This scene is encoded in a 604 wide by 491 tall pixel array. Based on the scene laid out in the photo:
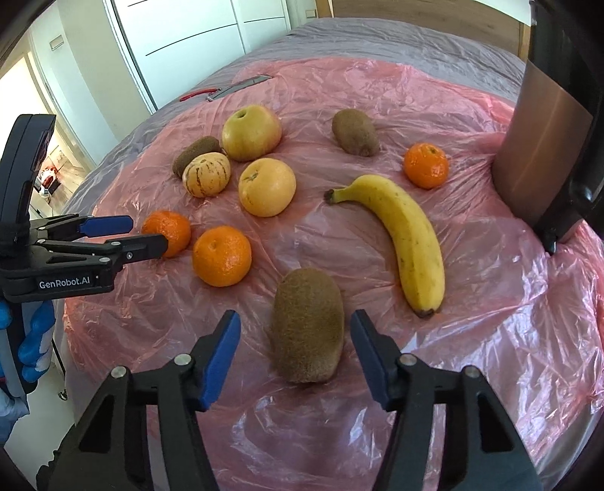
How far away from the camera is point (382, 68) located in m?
0.302

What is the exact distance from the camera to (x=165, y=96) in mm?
709

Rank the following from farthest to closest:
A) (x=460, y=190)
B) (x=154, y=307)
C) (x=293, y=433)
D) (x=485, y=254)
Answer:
(x=460, y=190), (x=154, y=307), (x=485, y=254), (x=293, y=433)

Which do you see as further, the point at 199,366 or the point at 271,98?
the point at 271,98

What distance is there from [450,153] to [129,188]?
16.04 inches

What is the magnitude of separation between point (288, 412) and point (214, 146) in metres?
0.288

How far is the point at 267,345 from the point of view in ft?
0.455

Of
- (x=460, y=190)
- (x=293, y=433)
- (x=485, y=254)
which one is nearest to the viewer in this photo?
(x=293, y=433)

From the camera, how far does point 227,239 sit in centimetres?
15.7

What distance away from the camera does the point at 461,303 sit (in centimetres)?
11.6

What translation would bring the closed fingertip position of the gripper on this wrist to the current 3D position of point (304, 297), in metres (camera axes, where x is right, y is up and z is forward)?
(0.005, 0.012, 0.003)

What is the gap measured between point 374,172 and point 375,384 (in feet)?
0.583

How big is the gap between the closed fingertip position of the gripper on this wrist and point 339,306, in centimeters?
2.6

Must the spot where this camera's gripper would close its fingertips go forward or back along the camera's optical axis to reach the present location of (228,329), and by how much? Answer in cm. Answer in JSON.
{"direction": "back", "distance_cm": 3.0}

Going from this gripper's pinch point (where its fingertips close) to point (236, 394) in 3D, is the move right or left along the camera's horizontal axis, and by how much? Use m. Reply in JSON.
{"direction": "left", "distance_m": 0.036}

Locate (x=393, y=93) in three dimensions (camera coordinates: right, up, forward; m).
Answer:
(0.143, 0.234, 0.257)

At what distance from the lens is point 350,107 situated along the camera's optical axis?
24.8 centimetres

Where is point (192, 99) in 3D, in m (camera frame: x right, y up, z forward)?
(-0.258, 0.387, 0.448)

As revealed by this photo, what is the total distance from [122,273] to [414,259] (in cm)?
23.9

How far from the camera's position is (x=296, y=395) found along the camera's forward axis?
0.112m

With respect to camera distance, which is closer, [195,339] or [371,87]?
[195,339]

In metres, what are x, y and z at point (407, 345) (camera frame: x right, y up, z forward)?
(0.062, -0.050, 0.110)

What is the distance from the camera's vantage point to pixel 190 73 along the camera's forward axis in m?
0.758

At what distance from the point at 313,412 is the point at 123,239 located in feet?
0.530

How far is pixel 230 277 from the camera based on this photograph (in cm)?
15.6

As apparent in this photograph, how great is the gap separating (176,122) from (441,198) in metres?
0.436

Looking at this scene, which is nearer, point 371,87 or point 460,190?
point 460,190
